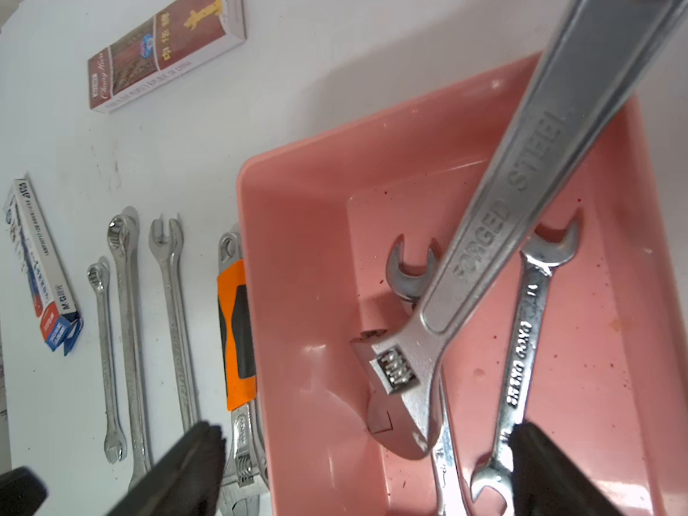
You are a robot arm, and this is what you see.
how far sideways is the box at 196,29 from the tool tip
(A) left 12.6cm (B) right 12.6cm
A
how far sideways is the smaller wrench at 165,246 from the tool tip
(A) right 16.5cm (B) left 16.5cm
B
how far sideways is the larger wrench at 123,225 from the tool tip
(A) right 21.8cm (B) left 21.8cm
B
So how far away from us is the box at 196,29 in this picture?
(A) 60.6cm (B) 30.4cm
B
Along the direction of approach, how far does the smaller wrench at 165,246 lie ahead of the tips?
(A) 22.8cm (B) 11.2cm (C) 7.8cm (D) 16.0cm
A
How much reach is still needed along the approach axis to get level with the larger wrench at 123,225?
(A) 25.9cm (B) 13.6cm (C) 7.2cm
A
